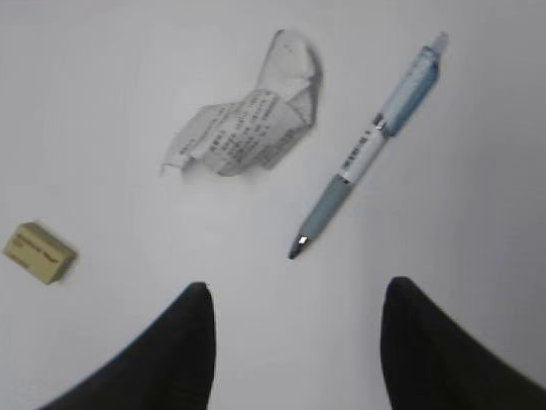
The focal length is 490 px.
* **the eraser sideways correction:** 14 cm to the left
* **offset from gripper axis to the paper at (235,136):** 3 cm to the left, then 1 cm up
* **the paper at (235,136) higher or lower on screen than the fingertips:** higher
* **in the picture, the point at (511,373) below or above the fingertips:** below
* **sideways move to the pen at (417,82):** 6 cm to the right
